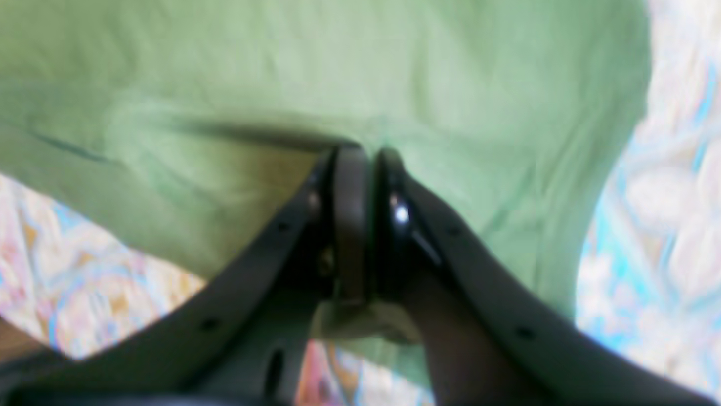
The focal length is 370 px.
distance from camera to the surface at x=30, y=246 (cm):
26.0
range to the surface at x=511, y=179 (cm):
20.1
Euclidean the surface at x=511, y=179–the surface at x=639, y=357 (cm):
11.4
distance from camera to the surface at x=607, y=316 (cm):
19.5
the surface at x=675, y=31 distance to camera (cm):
19.8
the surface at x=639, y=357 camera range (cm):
19.1
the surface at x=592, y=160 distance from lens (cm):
20.0
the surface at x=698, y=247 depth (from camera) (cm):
18.9
